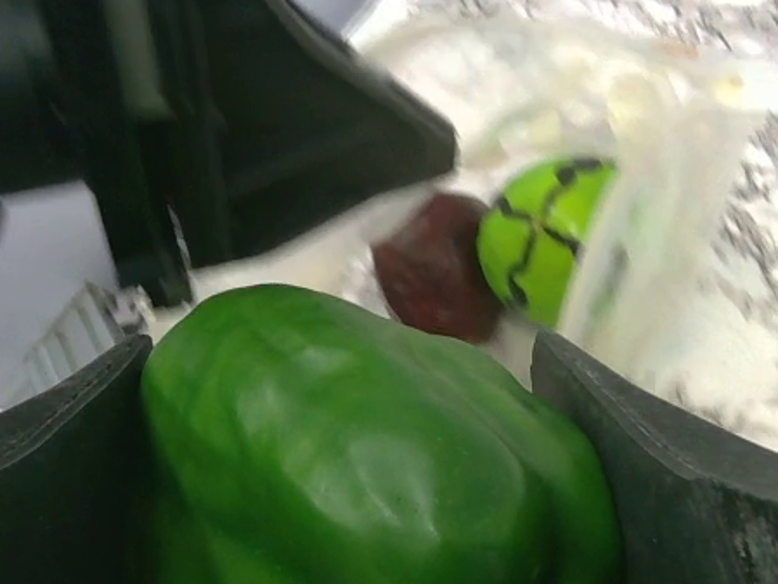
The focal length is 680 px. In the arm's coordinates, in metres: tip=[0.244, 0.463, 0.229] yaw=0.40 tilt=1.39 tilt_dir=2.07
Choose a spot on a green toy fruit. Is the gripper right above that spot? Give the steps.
Green toy fruit: pixel (534, 229)
Where the gripper would land: (354, 353)
Offset right in the image: about 0.008 m
Offset up in the image: about 0.093 m
Image right, in the arm's axes = (cos(yaw), sin(yaw)) = (cos(0.40), sin(0.40)) = (0.921, 0.389)
Image up, in the arm's axes = (-sin(yaw), cos(yaw)) = (-0.389, 0.921)
Move = offset right * image right + offset up * image up = 0.008 * (0.921, 0.389) + 0.093 * (-0.389, 0.921) = (-0.029, 0.089) m
Goal = tip + move = (0.244, 0.463) + (-0.029, 0.089) = (0.215, 0.552) m
Distance to move = sqrt((-0.029)^2 + 0.089^2) = 0.094 m
Lined up (within 0.02 m)? 0.094 >= 0.02, so no
